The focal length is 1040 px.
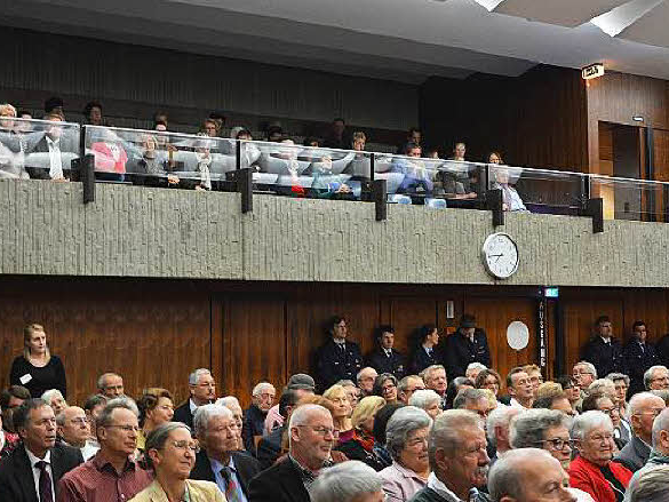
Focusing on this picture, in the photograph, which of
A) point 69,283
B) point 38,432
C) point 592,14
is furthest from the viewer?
point 592,14

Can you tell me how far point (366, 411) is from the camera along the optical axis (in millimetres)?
6316

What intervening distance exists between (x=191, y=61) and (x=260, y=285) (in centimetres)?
554

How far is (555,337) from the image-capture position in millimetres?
14458

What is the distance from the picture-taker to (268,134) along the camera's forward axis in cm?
1308

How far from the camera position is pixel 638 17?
1398 centimetres

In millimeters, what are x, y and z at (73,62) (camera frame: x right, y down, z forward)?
(-3780, -2747, 15693)

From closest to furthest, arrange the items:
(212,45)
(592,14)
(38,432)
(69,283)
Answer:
(38,432) < (69,283) < (592,14) < (212,45)

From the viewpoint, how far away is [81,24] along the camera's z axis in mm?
14754

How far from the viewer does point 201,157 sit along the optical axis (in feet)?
36.0

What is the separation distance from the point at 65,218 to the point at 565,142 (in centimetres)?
906

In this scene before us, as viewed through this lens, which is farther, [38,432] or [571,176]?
[571,176]

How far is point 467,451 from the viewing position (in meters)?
3.86

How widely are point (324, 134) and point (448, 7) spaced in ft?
7.85

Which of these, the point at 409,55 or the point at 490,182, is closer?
the point at 490,182

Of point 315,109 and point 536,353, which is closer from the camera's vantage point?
point 536,353

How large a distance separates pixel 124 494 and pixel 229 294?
7.42m

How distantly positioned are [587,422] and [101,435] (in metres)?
2.30

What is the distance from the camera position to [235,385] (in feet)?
39.9

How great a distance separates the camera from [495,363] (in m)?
13.8

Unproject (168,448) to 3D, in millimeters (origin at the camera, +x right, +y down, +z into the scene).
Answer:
(-680, 817, 4368)

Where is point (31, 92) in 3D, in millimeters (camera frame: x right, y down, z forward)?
(-4292, -2258, 15367)

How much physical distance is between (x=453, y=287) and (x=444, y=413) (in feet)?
31.8
